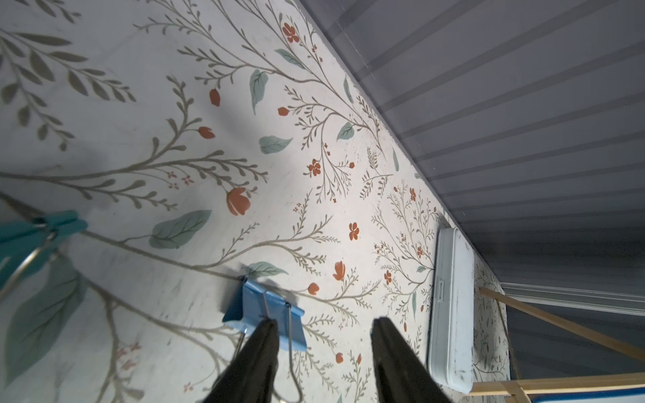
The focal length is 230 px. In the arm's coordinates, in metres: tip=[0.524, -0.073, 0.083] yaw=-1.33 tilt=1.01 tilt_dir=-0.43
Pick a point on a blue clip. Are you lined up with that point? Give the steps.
Blue clip: pixel (256, 304)
Going straight down, the gripper lands at: (260, 311)
Error right in the picture ~ -0.002 m
Error up in the picture ~ 0.004 m
Picture right, in the arm's axes = (cos(yaw), sin(yaw)) = (cos(-1.33), sin(-1.33)) = (0.238, -0.971)
Picture up, in the arm's axes = (-sin(yaw), cos(yaw)) = (0.971, 0.238)
Move = error right * picture right + error up * picture up = -0.002 * (0.238, -0.971) + 0.004 * (0.971, 0.238) = (0.003, 0.003) m
New position = tip + move = (0.524, -0.073) + (0.003, 0.003) = (0.527, -0.070) m
Length of the move = sqrt(0.003**2 + 0.003**2) = 0.004 m
Lined up (within 0.02 m)? 0.004 < 0.02, so yes
